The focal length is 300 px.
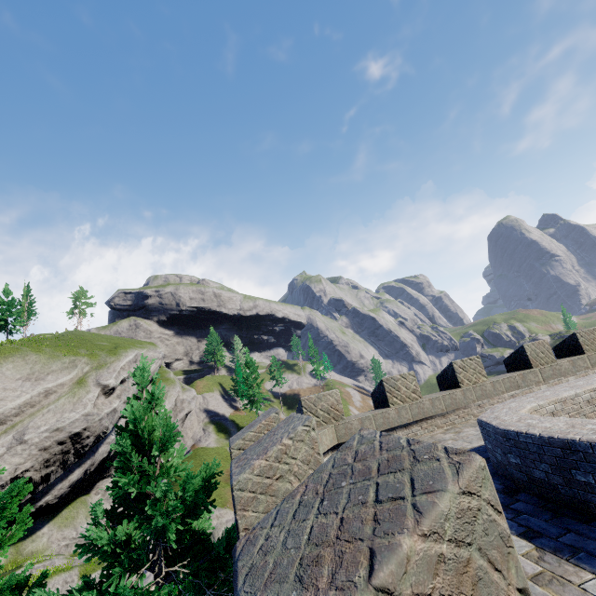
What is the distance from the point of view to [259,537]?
6.57 ft

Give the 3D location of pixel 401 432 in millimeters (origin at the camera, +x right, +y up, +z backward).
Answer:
(3386, -4389, -9719)

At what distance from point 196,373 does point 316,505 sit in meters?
80.7

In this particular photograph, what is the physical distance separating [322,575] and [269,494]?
276 cm

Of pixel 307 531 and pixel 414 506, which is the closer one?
pixel 414 506

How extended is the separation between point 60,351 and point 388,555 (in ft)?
150

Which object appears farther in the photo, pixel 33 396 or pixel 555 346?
pixel 33 396

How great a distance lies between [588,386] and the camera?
688 cm

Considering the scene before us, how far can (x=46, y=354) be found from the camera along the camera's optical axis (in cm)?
3469

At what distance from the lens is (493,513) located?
4.29 ft

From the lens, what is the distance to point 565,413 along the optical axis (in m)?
6.48

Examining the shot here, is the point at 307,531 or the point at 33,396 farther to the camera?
the point at 33,396

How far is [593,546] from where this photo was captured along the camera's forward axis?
348 cm

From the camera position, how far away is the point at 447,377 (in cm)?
1154

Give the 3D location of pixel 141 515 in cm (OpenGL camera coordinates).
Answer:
(-396, -549, -752)

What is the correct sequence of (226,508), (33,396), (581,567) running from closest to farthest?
(581,567) → (33,396) → (226,508)

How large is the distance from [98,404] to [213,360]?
44.8m

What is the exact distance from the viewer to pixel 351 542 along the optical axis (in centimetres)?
140

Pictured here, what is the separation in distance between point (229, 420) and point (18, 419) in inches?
1398

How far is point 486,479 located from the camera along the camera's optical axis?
4.43 feet

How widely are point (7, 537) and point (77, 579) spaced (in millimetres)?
21445

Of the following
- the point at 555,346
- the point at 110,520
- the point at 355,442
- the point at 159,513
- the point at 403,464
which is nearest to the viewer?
the point at 403,464

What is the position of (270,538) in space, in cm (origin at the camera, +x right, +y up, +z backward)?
(-18, -154, -190)
